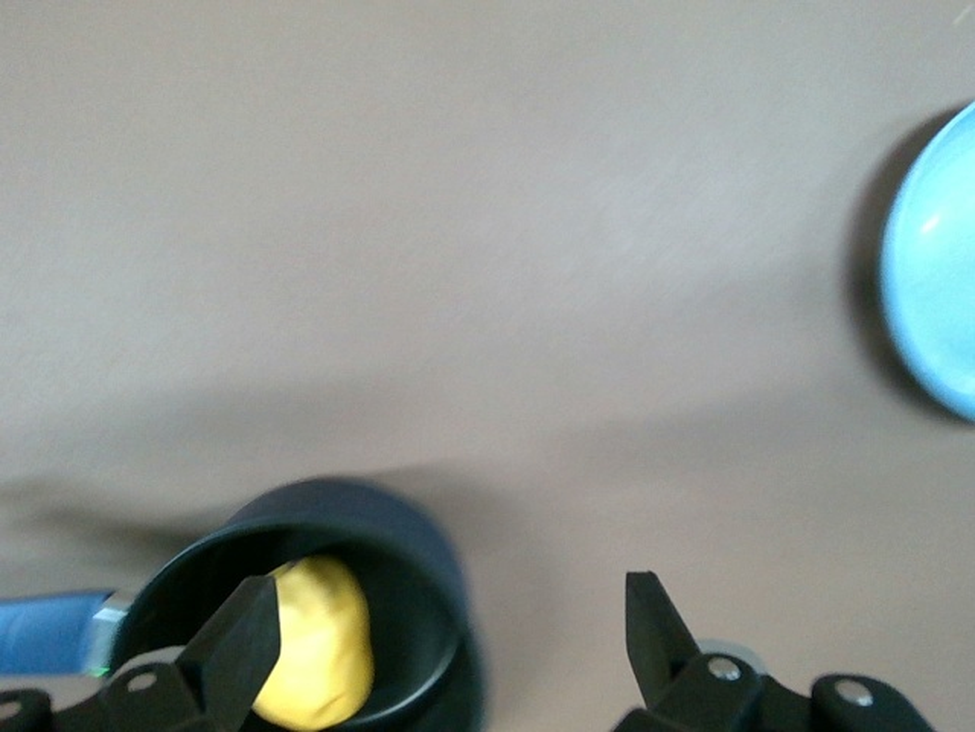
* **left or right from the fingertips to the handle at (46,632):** left
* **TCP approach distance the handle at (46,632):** 8.6 cm
